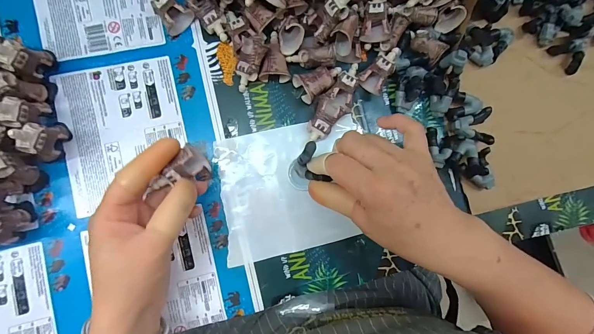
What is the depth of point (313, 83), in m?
0.288
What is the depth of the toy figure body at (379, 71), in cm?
30.3
